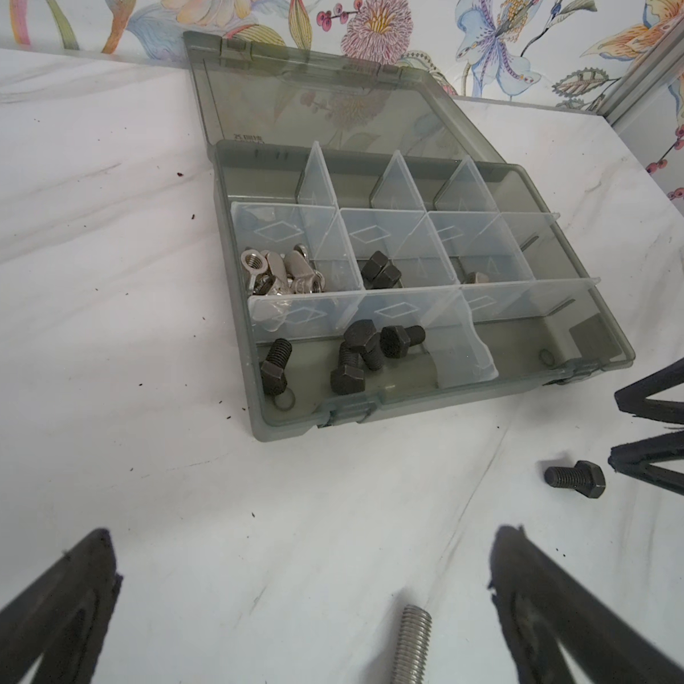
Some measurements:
The lid is the target. How far do I shift sideways and vertically to align? Measure in cm. Answer: Left by 2.6 centimeters and up by 11.3 centimeters.
Is the black screw at (582, 478) at a distance of less than 60 centimeters from the tips of the gripper fingers? True or false? Answer: True.
What's the along-axis gap between the gripper tips and the lid? Measure in cm. Answer: About 39.5 centimeters.
